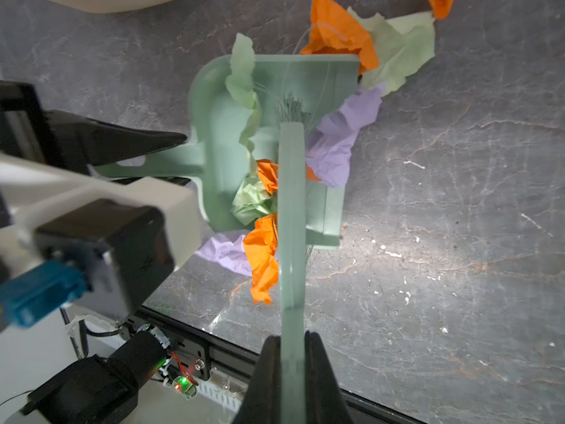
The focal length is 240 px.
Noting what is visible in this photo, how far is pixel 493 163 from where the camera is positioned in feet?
0.52

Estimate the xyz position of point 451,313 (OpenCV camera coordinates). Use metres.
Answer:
(0.146, 0.082, 0.199)

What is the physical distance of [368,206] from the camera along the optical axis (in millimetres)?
202

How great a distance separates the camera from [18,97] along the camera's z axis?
110mm

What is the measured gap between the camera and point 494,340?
190 millimetres

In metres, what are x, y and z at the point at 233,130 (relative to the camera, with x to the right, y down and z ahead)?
(-0.044, -0.068, 0.212)

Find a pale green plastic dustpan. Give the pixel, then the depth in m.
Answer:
(216, 110), 0.200 m

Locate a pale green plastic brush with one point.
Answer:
[292, 205]

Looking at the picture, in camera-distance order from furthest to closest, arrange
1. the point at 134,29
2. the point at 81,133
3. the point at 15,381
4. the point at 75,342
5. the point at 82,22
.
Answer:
the point at 75,342
the point at 15,381
the point at 82,22
the point at 134,29
the point at 81,133

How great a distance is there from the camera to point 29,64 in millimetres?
337

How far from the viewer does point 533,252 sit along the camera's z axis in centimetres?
16.3

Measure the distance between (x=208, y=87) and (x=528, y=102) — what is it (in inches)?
8.47

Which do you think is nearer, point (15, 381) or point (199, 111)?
point (199, 111)

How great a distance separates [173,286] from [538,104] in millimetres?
414

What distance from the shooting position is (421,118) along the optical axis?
0.551ft

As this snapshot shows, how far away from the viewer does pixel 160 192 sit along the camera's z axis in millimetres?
103

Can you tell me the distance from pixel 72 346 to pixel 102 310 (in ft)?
2.28

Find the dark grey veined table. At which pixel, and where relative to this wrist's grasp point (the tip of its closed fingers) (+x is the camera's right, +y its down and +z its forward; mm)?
(474,184), offset (136, -69, 71)

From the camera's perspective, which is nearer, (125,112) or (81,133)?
(81,133)

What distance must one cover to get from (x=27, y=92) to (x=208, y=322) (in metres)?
0.30
